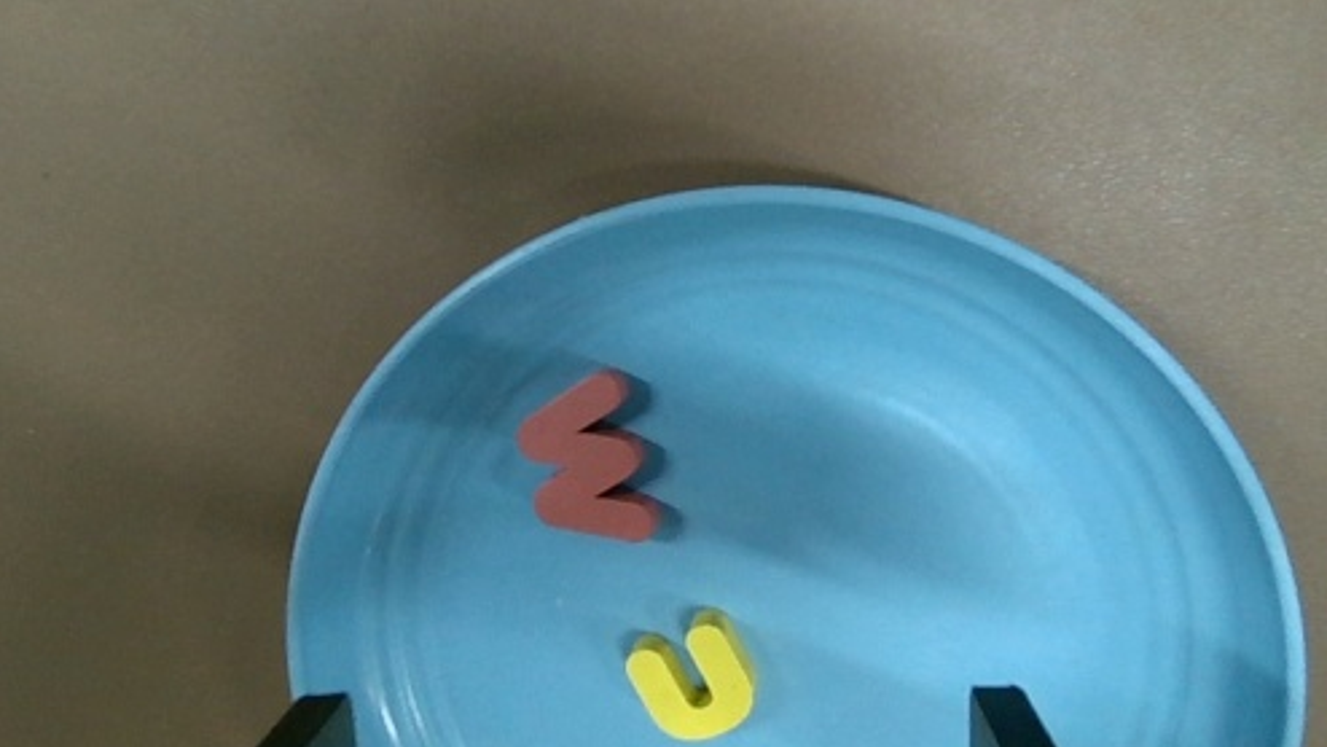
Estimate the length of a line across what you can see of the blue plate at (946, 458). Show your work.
Real size ≈ 18.9 cm
Edges: (291, 576), (1293, 576)
Size in pixels = 1293 − 291 = 1002 px
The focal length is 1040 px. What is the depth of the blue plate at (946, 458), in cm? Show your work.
Depth = focal length × real size ÷ size in pixels = 1040 × 18.9 ÷ 1002 = 19.6 cm
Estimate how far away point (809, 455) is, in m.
0.212
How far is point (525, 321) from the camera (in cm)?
20.3
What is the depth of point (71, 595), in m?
0.242
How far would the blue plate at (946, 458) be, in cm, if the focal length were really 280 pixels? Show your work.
Depth = focal length × real size ÷ size in pixels = 280 × 18.9 ÷ 1002 = 5.3 cm
